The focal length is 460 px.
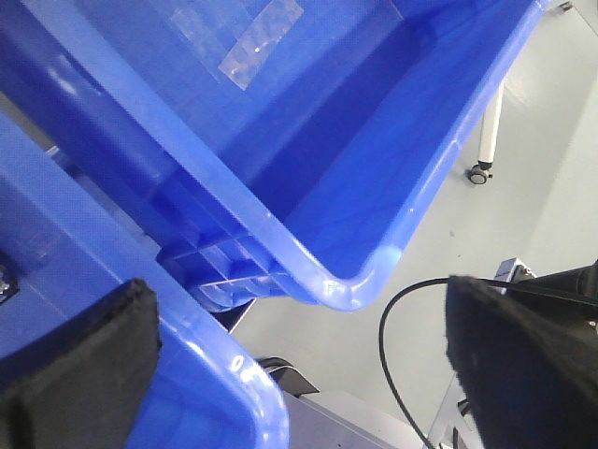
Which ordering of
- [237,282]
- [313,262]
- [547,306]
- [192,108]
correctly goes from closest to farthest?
[313,262] → [237,282] → [192,108] → [547,306]

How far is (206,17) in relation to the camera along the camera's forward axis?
404mm

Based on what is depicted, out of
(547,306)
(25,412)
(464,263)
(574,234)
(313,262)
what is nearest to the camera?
(25,412)

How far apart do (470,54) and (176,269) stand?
303mm

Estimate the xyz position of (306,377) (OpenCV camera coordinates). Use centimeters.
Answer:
(1.6, 43.1, 116.3)

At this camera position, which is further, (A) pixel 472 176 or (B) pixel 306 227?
(A) pixel 472 176

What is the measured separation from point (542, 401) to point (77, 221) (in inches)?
5.88

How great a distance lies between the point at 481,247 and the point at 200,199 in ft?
4.997

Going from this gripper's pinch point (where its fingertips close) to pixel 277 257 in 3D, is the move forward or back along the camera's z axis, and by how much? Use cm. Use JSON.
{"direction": "forward", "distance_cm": 8.8}

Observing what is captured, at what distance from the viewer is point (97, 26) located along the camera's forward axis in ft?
1.131

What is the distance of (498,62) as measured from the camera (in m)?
0.344

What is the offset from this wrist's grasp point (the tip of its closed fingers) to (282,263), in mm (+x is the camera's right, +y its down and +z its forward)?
(-7, -7, 90)

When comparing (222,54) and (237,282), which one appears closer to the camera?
(237,282)

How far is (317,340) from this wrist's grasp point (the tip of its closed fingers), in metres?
1.133

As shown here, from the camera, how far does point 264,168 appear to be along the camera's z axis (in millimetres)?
404

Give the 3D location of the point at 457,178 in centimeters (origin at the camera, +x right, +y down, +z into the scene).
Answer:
(54.6, -9.5, 159.8)

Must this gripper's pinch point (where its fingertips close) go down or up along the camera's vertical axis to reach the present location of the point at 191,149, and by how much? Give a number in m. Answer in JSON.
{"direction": "up", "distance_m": 0.057}

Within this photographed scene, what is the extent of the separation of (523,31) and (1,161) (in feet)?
1.237

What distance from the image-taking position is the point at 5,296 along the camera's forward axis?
25.6cm

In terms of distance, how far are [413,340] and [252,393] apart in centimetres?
126.7

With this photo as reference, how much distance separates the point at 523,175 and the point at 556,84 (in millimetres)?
545

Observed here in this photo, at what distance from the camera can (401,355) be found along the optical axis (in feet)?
4.355

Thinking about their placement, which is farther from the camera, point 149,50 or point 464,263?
point 464,263

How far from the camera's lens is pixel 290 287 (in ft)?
0.737

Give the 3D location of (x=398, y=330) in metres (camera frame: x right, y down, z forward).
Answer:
(0.288, 0.363, 1.343)

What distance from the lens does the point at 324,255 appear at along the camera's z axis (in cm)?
27.8

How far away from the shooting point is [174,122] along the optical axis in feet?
0.630
